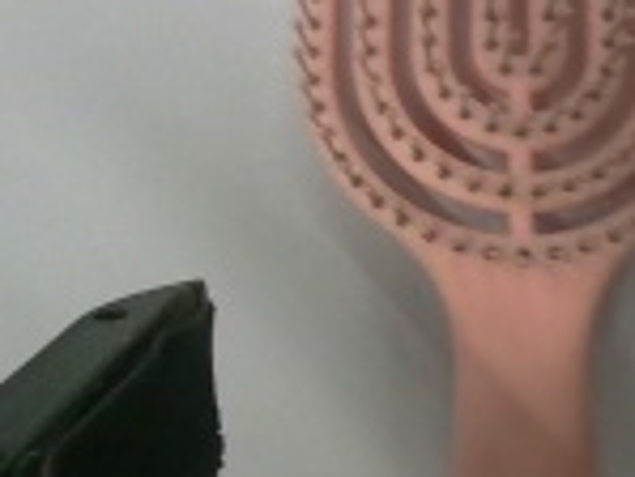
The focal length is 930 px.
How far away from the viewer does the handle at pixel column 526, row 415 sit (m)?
0.131
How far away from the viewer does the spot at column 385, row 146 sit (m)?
0.147
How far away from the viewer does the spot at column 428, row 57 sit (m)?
0.147
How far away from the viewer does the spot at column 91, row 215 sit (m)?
0.167
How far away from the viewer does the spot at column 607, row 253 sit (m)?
0.135
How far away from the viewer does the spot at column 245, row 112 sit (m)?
0.164
